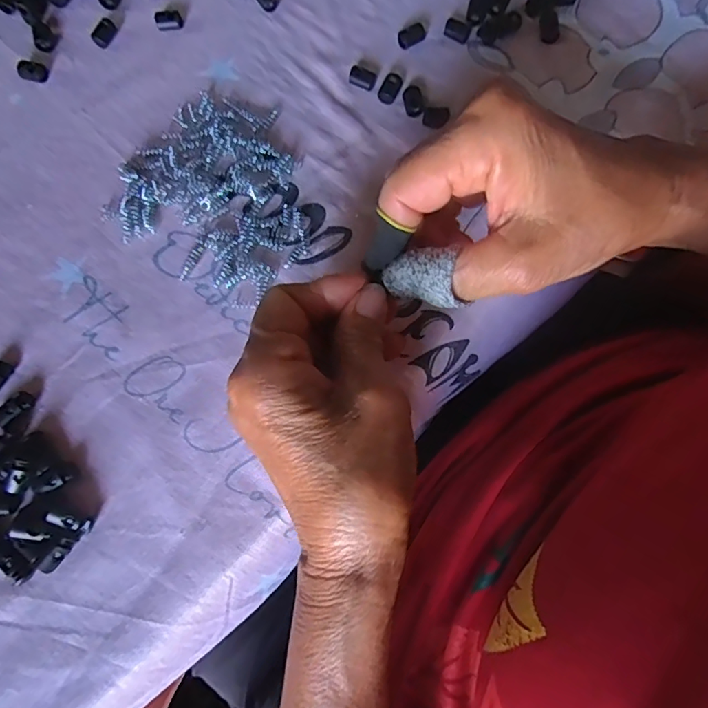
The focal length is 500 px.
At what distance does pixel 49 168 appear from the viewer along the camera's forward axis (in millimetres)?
297

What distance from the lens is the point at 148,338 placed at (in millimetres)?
270

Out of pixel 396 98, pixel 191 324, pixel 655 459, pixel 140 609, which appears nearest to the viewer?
pixel 655 459

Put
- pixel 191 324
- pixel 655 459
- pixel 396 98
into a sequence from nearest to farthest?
pixel 655 459
pixel 191 324
pixel 396 98

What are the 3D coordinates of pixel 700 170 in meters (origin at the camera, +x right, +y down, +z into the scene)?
(0.144, -0.076, 0.214)

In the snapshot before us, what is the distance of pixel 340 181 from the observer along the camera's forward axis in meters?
0.294

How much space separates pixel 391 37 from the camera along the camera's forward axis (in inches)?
12.48

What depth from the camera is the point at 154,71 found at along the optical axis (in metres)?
0.314

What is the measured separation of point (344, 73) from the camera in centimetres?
30.9

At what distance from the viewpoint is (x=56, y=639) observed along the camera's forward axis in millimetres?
230

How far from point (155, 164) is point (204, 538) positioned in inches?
8.22

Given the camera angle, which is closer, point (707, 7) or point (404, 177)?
point (404, 177)

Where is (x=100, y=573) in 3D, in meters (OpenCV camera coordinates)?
(-0.124, 0.108, 0.239)

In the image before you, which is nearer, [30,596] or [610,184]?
[610,184]

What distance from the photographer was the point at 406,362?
0.264 m

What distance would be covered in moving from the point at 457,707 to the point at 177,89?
0.356 m

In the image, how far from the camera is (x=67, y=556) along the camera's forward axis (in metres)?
0.240

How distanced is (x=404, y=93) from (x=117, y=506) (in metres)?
0.278

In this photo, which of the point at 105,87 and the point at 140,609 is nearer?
the point at 140,609

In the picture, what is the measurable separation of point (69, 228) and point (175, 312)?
82 mm

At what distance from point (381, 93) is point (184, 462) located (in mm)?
237

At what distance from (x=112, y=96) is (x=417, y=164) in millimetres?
217

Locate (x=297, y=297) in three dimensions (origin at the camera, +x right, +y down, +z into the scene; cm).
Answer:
(-2.4, -2.3, 21.2)
